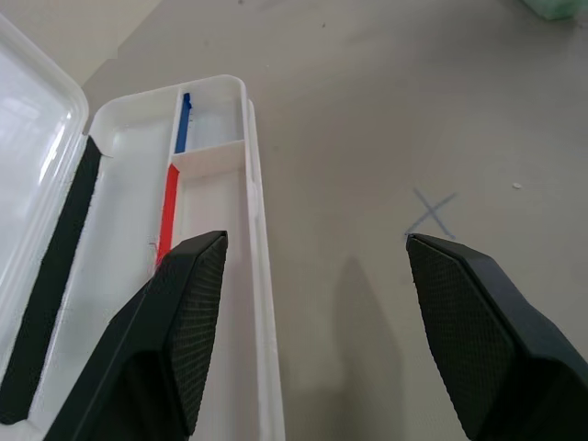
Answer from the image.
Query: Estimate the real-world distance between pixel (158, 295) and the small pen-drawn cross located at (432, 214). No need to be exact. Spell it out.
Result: one hundred fifteen millimetres
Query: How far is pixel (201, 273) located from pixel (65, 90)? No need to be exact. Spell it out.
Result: one hundred seventy-one millimetres
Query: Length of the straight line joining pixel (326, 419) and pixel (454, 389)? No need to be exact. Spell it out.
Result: forty-six millimetres
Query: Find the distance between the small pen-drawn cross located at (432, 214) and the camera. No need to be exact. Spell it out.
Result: one hundred forty-seven millimetres
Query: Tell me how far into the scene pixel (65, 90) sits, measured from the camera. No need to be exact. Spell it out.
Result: one hundred eighty-nine millimetres
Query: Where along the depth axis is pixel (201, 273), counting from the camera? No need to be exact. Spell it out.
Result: seventy-six millimetres
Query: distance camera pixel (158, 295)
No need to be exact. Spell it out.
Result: sixty-seven millimetres
